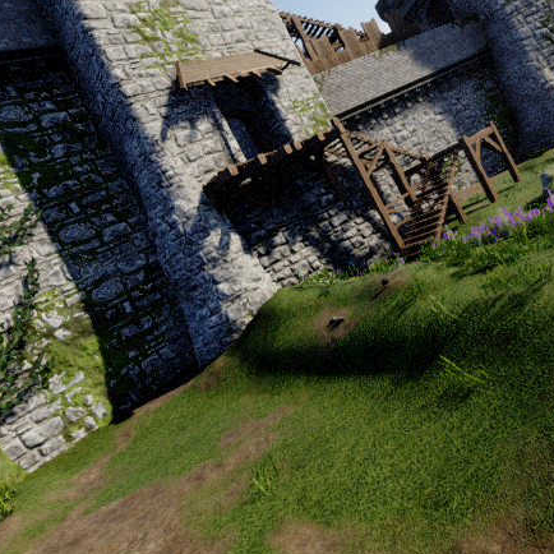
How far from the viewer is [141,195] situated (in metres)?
16.1

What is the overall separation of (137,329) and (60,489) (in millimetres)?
5831

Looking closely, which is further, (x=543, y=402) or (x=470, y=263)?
(x=470, y=263)

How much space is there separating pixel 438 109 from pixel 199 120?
686 inches

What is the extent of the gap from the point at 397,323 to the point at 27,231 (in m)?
12.8

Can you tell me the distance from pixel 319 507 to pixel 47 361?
36.9ft

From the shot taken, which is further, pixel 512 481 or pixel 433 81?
pixel 433 81

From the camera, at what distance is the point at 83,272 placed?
14896mm

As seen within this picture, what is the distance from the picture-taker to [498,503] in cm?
450

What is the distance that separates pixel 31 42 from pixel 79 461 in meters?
15.2

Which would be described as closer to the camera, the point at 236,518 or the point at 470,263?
the point at 236,518

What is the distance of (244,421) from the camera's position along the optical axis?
1025cm

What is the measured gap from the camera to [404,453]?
246 inches

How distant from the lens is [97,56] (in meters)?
13.8

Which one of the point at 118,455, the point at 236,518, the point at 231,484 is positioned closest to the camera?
the point at 236,518

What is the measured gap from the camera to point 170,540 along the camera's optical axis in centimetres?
688

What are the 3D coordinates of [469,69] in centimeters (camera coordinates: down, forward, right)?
(-1382, 2647, 1270)

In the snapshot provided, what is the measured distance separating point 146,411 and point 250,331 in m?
4.47

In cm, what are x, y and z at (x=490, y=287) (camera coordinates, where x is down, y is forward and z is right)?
(16, 780, 396)

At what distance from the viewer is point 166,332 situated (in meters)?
16.2

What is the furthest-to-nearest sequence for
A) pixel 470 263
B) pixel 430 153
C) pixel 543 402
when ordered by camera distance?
pixel 430 153, pixel 470 263, pixel 543 402

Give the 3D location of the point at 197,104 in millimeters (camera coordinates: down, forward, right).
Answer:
(-6847, 15441, -3145)

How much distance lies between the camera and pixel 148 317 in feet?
52.3
